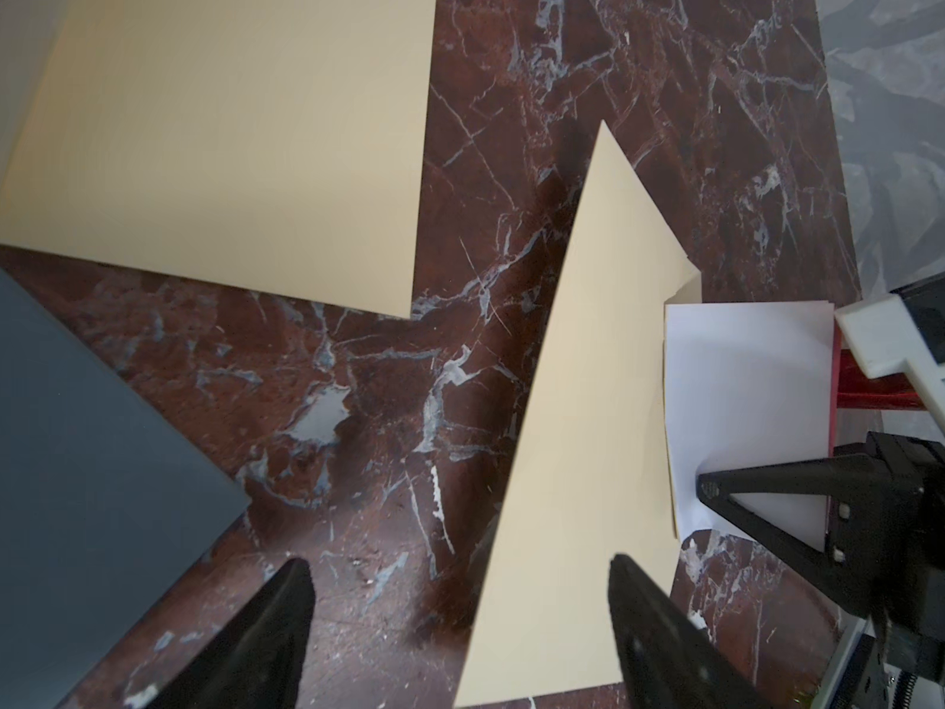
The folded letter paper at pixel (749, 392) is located 19.8 centimeters from the end effector's fingertips.
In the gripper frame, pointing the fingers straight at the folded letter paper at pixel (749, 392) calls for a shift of 15.5 centimeters right and 2.7 centimeters down.
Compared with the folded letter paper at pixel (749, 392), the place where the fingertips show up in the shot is lower.
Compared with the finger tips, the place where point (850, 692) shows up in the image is lower.
